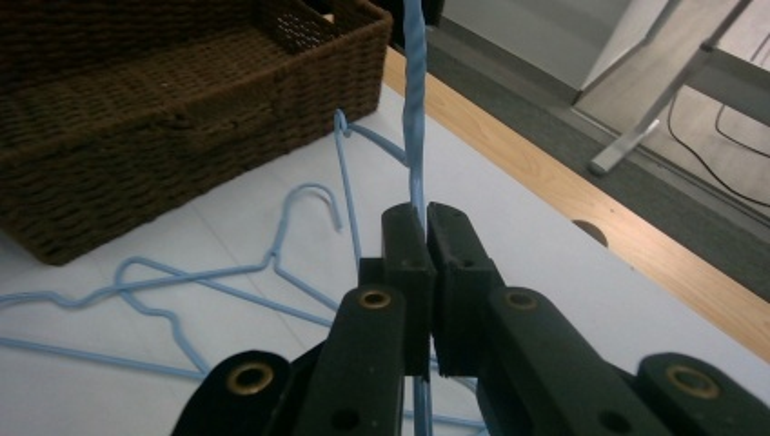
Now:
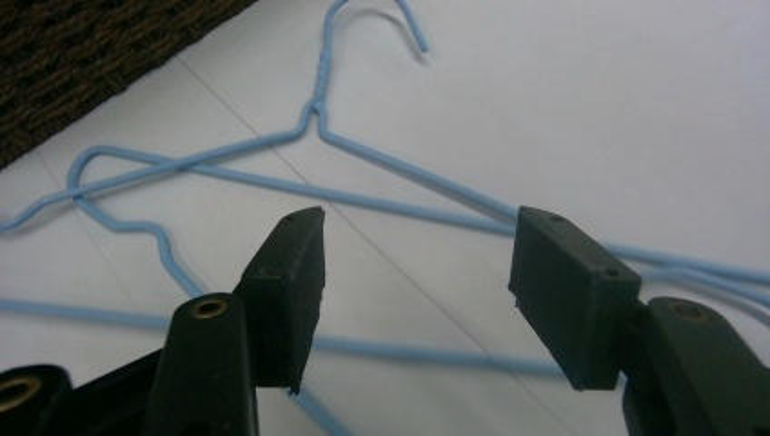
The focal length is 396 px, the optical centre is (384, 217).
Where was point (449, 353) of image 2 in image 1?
hidden
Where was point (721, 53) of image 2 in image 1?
[489, 252]
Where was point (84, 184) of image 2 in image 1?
[127, 282]
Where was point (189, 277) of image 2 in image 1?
[190, 346]
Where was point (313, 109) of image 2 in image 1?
[272, 253]
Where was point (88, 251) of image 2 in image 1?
[125, 324]
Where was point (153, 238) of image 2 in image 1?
[168, 321]
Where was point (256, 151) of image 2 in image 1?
[236, 274]
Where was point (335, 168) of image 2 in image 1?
[281, 290]
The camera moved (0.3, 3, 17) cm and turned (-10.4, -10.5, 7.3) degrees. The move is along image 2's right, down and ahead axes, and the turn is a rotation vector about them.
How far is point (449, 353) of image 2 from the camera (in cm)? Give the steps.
Same point in image 1: hidden, so can't triangulate
Depth ~ 14.9 cm
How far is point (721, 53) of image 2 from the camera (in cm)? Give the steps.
Same point in image 1: (489, 252)
Lens distortion: small
Without the rotation = (489, 252) rotated by (10.4, 10.5, -7.3) degrees = (571, 160)
Shift in x = 571 - 721 = -150 px
Pixels from centre = 571 - 384 = 187 px
Depth = (focal length * move right - pixels from centre * move ahead) / shift = (396 * 0.3 - 187 * 17) / (-150) = (118.8 - 3179) / (-150) = -3060.2 / (-150) = 20.4 cm
